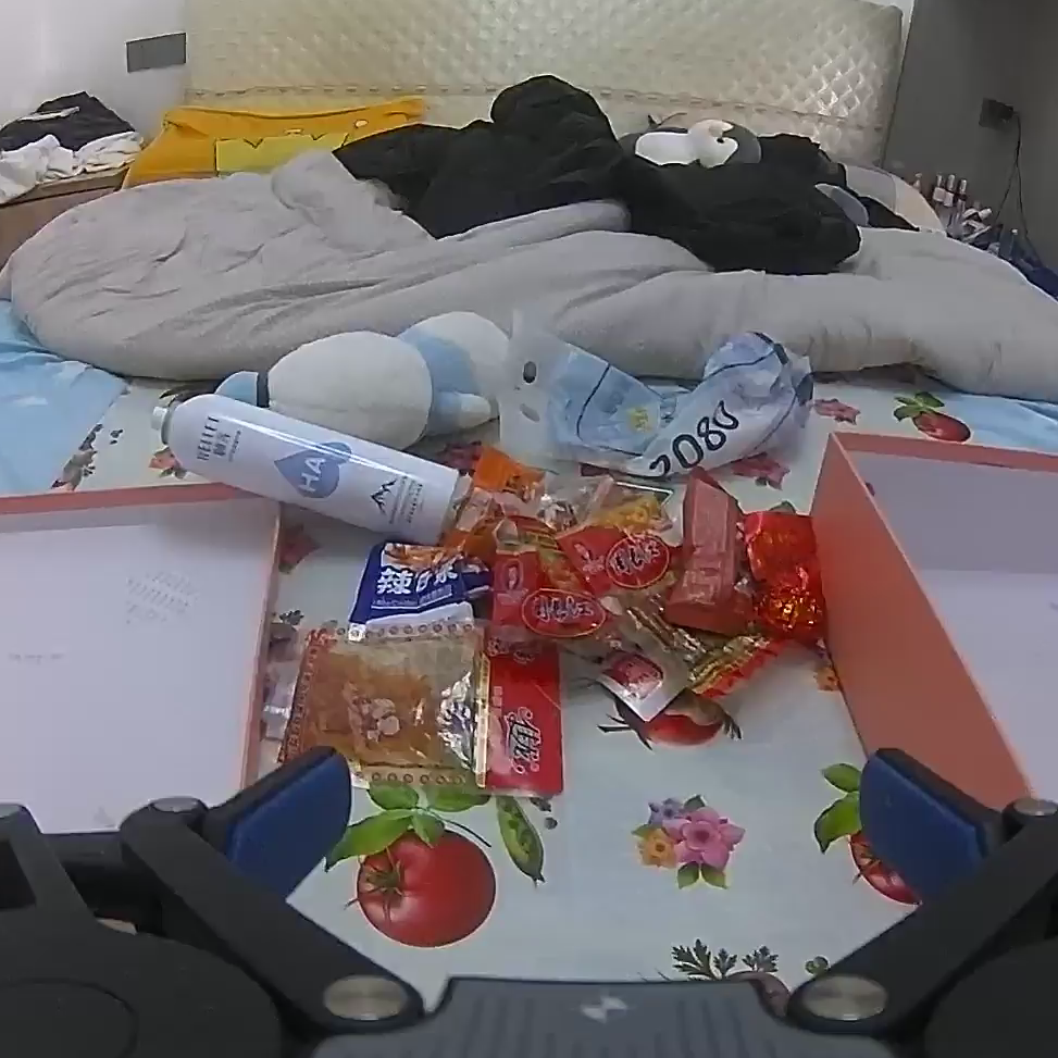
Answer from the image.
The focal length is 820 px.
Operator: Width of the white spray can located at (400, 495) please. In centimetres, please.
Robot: 5.6 cm
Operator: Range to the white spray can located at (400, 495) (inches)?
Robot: 21.5 in
